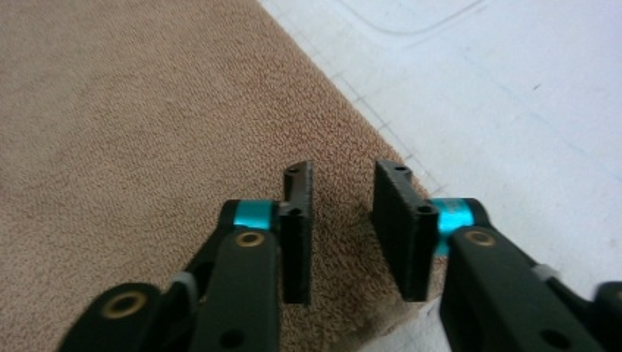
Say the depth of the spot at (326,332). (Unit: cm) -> The depth is 9 centimetres.
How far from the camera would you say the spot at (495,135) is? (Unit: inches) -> I'd say 6 inches.
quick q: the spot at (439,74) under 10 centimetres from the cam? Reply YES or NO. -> NO
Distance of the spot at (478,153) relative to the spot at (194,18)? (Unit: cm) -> Best guess: 17 centimetres.
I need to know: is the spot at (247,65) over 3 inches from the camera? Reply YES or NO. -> YES
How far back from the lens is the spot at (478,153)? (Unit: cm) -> 14 centimetres.
